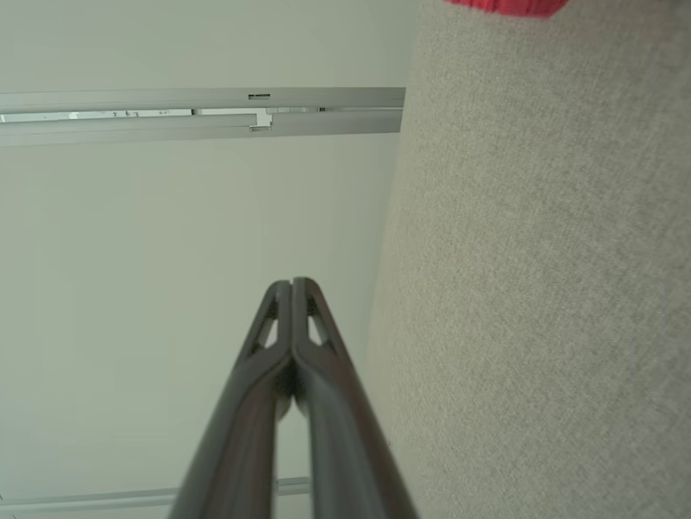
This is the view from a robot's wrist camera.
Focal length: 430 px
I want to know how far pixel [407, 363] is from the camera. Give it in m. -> I'd say 0.373m.
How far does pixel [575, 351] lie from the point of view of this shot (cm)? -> Roughly 18.1cm.
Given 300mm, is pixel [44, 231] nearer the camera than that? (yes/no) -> No.
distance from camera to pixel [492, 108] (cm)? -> Approximately 23.4cm.
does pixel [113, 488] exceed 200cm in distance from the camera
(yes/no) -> No.
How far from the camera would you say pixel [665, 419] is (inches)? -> Its depth is about 5.8in.
